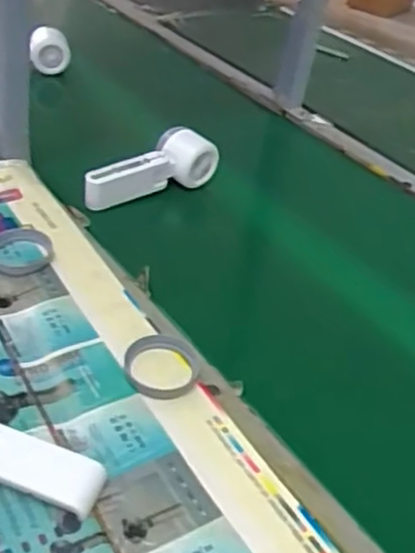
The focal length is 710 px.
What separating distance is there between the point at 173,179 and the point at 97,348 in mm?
296

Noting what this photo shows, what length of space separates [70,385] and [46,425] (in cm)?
4.6

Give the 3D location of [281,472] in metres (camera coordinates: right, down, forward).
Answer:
(0.050, 0.136, 0.511)

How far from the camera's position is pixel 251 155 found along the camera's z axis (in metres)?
0.939

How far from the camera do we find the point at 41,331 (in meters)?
0.584

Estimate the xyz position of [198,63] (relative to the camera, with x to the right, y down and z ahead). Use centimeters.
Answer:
(-1.6, -34.7, 113.9)

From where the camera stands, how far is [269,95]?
1.044m

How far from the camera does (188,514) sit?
18.67 inches

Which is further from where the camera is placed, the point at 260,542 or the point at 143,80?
the point at 143,80

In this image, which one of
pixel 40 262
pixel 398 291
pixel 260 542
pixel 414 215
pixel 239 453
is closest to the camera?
pixel 260 542

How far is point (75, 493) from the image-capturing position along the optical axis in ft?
1.507

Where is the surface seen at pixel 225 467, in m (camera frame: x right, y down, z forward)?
(0.011, 0.132, 0.507)

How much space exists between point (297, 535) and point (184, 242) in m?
0.437

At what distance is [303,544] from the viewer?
0.466m

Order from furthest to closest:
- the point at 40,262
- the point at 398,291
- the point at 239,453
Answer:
the point at 398,291 > the point at 40,262 > the point at 239,453

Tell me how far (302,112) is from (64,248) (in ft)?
1.593

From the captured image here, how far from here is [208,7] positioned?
4.474ft

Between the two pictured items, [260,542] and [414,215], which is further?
[414,215]

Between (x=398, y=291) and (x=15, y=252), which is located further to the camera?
(x=398, y=291)

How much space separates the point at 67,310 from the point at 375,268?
362 millimetres

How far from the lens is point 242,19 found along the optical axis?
1.333m

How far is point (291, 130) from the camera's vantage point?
1.011m

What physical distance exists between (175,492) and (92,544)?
0.068 m
